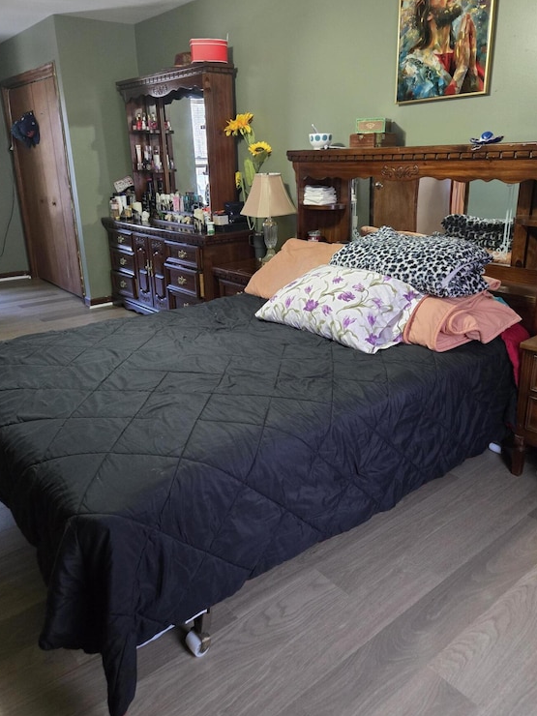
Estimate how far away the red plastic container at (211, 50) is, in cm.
387.5
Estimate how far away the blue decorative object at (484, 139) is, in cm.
244.3
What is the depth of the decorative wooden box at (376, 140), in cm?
301.6
